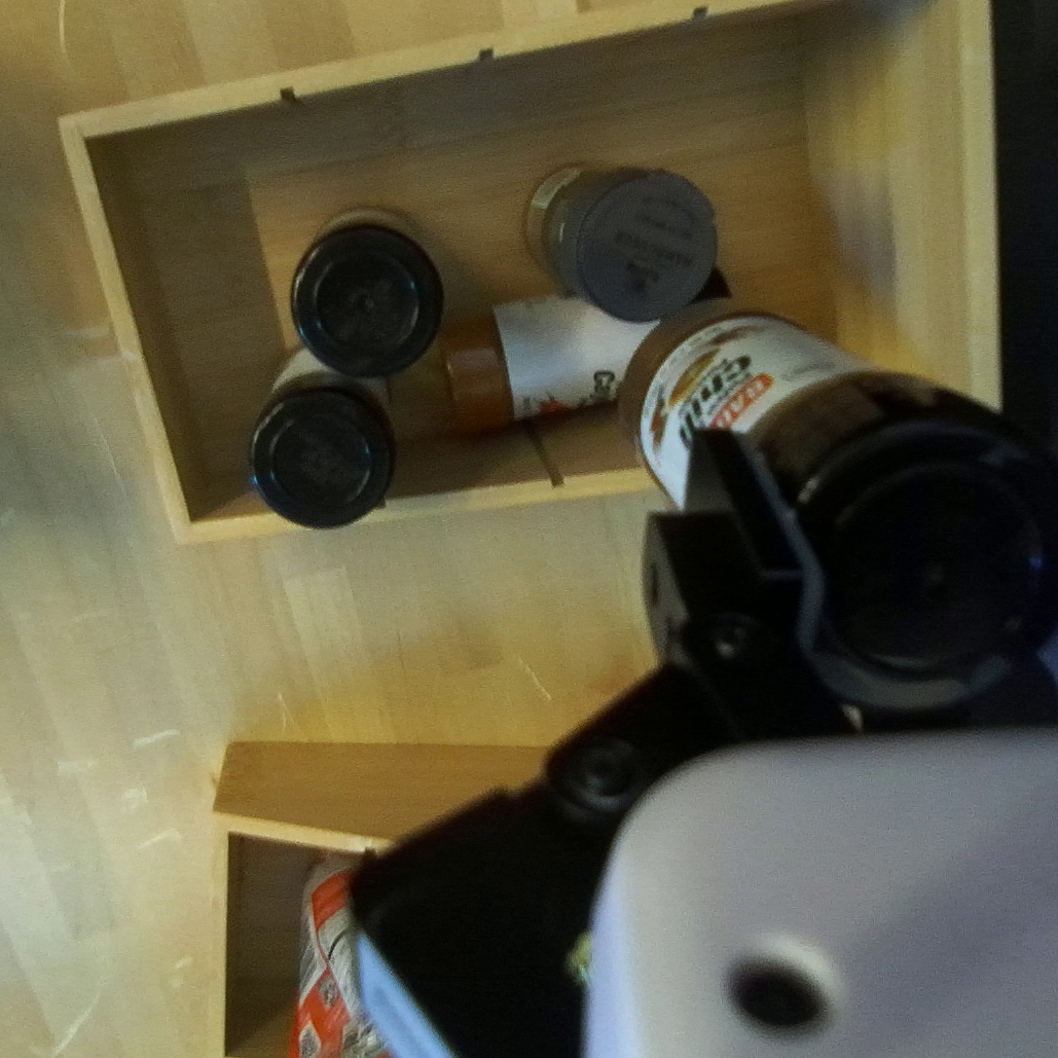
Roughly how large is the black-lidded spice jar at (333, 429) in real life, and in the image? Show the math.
Real span ≈ 4.7 cm
Endpoints: (294, 521), (355, 378)
Span in pixels = sqrt((355 - 294)^2 + (521 - 378)^2) = 155 px
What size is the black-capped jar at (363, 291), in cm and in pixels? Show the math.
Real span ≈ 4.4 cm
Endpoints: (312, 244), (426, 350)
Span in pixels = sqrt((426 - 312)^2 + (350 - 244)^2) = 156 px
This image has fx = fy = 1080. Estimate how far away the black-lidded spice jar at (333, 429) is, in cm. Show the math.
Depth = focal length * real span / span in pixels = 1080 * 4.7 / 155 = 32.7 cm
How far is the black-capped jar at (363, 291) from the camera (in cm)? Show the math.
Depth = focal length * real span / span in pixels = 1080 * 4.4 / 156 = 30.5 cm
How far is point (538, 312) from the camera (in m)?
0.393
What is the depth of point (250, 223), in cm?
40.6
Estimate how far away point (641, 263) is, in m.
0.312
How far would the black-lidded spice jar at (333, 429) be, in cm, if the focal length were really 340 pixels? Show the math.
Depth = focal length * real span / span in pixels = 340 * 4.7 / 155 = 10.3 cm
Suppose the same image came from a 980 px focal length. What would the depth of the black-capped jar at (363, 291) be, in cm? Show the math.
Depth = focal length * real span / span in pixels = 980 * 4.4 / 156 = 27.6 cm
